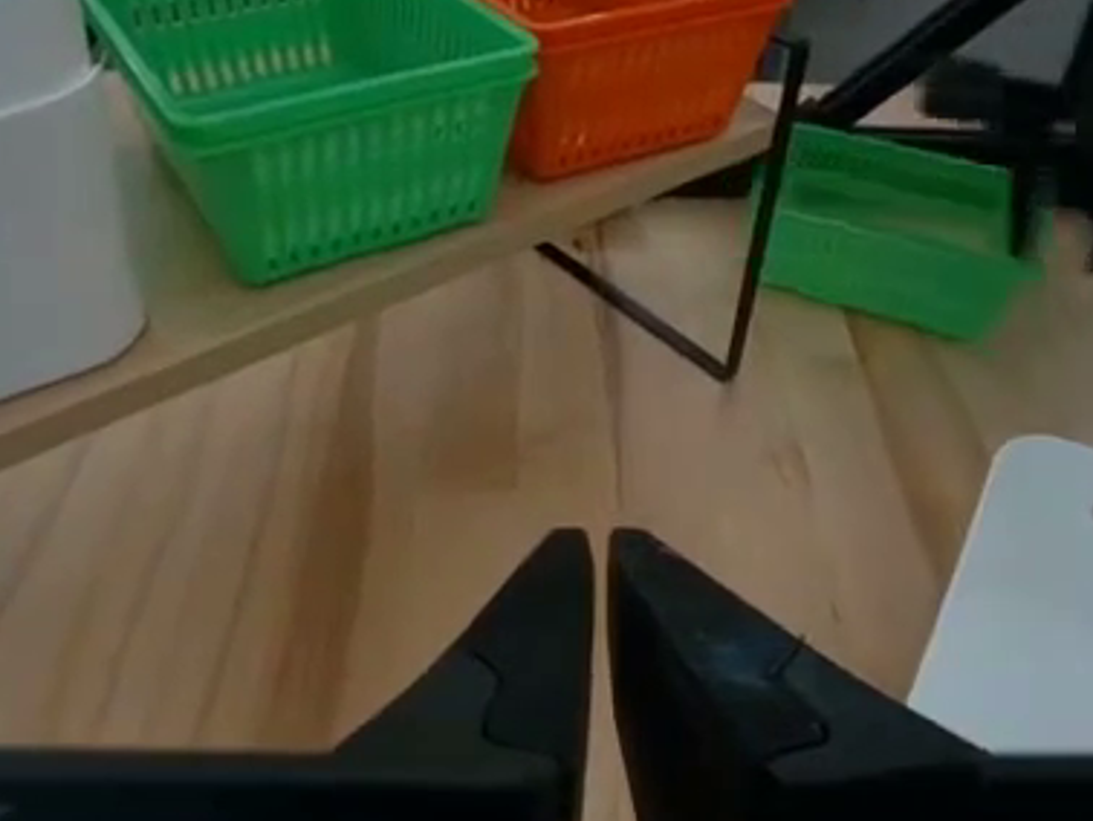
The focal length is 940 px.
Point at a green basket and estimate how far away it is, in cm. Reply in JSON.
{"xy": [267, 65], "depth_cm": 38.6}
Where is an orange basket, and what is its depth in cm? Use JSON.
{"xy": [631, 21], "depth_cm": 30.6}
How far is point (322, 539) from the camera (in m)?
0.410
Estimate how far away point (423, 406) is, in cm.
47.3
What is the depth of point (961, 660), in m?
0.337
